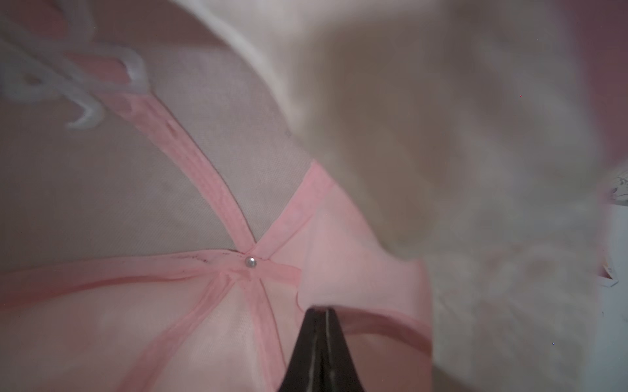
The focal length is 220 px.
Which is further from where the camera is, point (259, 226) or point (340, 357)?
point (259, 226)

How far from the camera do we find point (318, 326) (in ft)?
0.269

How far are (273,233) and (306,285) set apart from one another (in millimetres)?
31

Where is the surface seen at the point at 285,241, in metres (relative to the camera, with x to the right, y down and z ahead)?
(-0.015, 0.022, 0.109)

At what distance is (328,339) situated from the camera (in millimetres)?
75

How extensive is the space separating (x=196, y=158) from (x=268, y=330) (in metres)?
0.089

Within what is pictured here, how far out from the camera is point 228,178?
9.7cm

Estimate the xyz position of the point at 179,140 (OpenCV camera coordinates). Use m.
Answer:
(-0.054, -0.020, 0.087)

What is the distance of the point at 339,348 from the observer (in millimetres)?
72

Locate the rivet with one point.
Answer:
(251,262)

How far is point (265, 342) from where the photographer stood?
0.116 m

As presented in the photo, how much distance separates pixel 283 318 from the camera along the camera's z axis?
11.9 cm

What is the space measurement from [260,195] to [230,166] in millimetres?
18

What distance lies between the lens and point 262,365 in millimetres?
115

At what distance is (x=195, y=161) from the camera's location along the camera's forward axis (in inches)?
3.62
